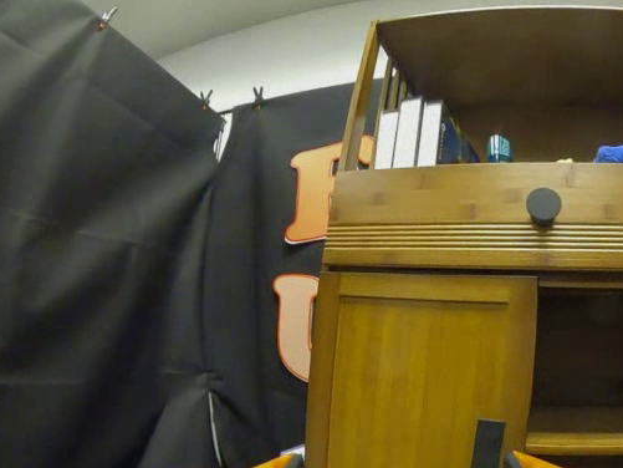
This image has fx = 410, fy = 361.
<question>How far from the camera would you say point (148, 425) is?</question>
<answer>Approx. 884 millimetres</answer>
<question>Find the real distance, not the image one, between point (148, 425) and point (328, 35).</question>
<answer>Approx. 2373 millimetres</answer>
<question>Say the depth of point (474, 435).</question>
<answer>Approx. 363 millimetres</answer>
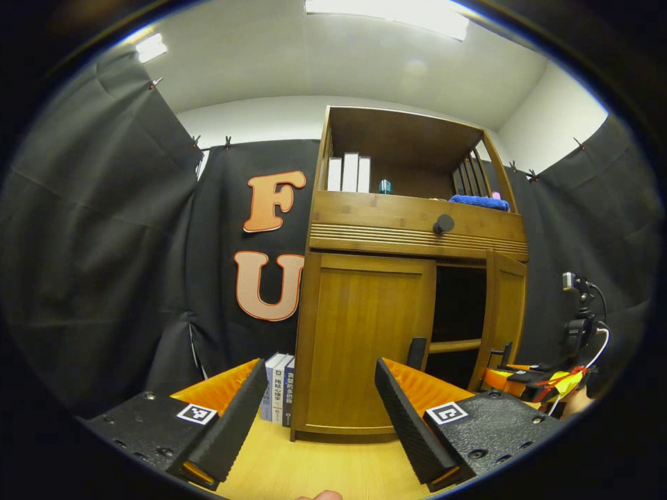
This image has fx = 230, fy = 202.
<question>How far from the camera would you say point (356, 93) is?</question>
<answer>Approx. 1769 millimetres</answer>
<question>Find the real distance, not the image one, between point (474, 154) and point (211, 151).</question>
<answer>Approx. 1314 millimetres</answer>
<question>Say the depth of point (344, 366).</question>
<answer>Approx. 395 millimetres</answer>
